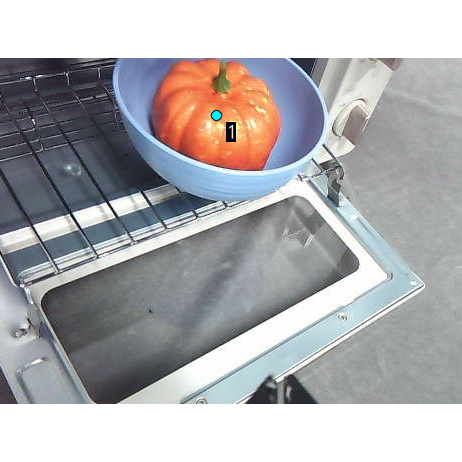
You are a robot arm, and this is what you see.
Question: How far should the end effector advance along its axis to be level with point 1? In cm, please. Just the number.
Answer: 19.4

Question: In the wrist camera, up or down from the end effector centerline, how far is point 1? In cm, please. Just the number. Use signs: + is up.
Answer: 6.9

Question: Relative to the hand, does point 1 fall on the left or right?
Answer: left

